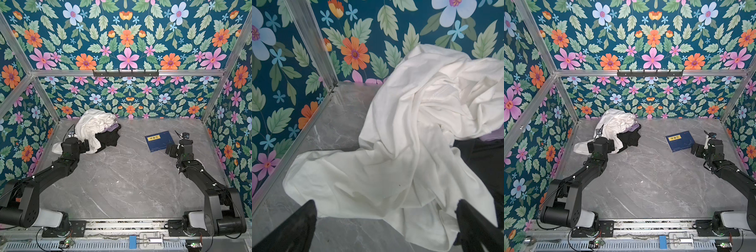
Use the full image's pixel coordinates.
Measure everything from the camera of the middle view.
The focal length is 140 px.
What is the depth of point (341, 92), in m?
0.419
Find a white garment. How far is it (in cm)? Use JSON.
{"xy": [401, 142], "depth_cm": 22.0}
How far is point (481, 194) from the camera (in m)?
0.163
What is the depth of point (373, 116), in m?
0.273
